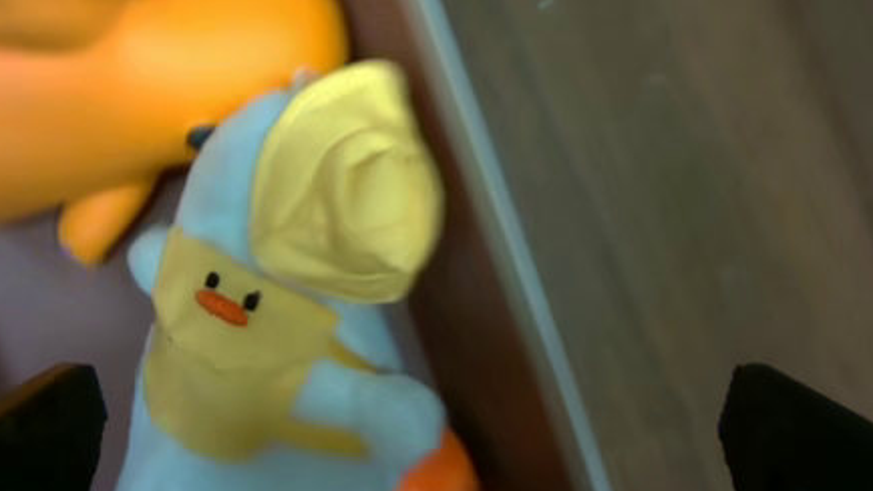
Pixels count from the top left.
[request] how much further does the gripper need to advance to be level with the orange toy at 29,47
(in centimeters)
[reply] About 6.8 cm
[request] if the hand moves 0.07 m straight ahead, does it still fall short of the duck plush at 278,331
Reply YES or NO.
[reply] NO
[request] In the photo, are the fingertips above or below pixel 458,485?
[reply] Above
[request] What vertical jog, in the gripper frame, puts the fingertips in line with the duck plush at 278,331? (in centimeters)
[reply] 3.0 cm down
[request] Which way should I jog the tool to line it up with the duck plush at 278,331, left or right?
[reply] Left
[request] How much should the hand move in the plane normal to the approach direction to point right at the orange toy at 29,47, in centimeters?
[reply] 8.2 cm to the left and 3.5 cm up
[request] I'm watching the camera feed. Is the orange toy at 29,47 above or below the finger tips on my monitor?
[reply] Above
